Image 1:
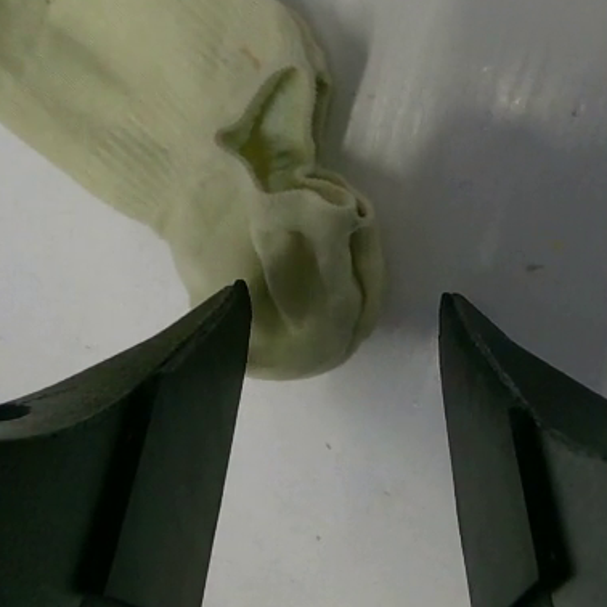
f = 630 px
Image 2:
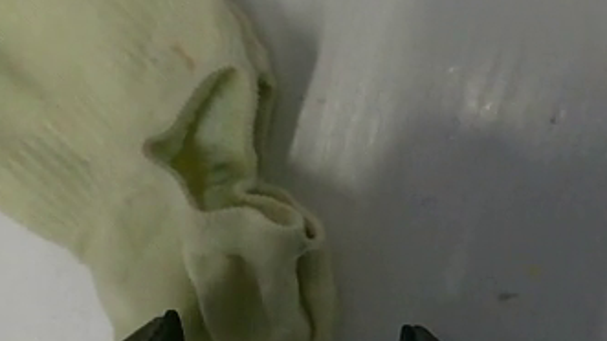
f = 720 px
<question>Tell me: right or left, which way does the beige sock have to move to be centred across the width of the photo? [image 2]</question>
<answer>right</answer>
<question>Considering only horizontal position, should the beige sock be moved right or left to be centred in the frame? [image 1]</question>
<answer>right</answer>
